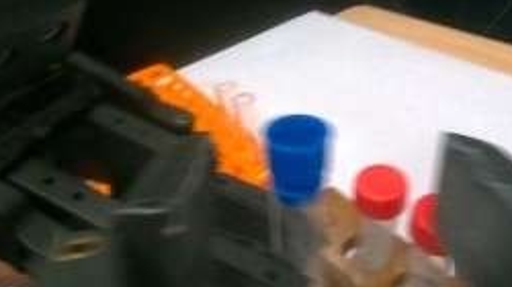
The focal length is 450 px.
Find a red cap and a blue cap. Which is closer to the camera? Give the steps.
Red cap: pixel (379, 179), depth ≈ 17.3 cm
Blue cap: pixel (295, 134), depth ≈ 11.1 cm
Comparison: 11.1 < 17.3
Closer: blue cap
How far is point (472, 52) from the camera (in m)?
0.548
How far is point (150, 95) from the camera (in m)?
0.172
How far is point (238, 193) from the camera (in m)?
0.145
